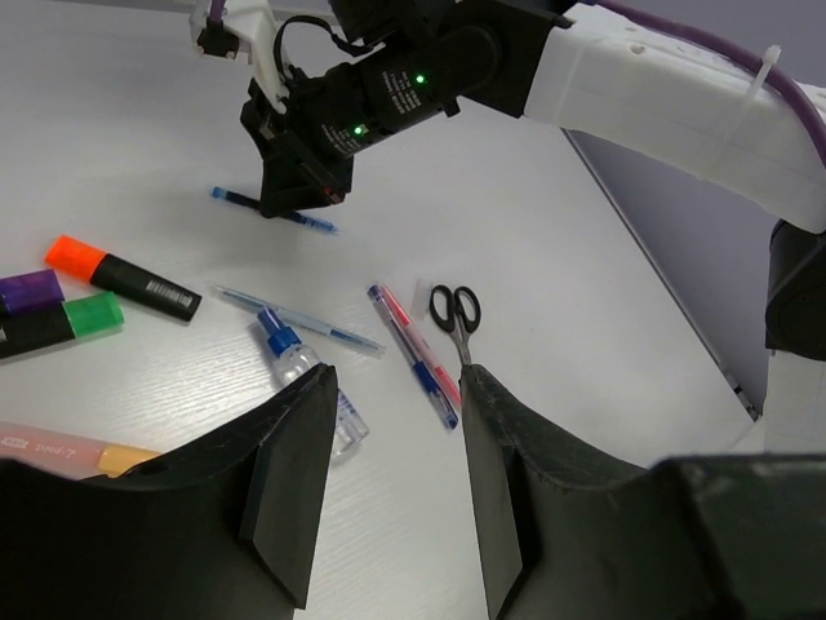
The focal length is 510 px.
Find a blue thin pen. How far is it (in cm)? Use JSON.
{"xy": [436, 397], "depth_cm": 46.0}
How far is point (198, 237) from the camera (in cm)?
42.3
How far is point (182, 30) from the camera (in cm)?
52.0
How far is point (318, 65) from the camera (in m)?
0.592
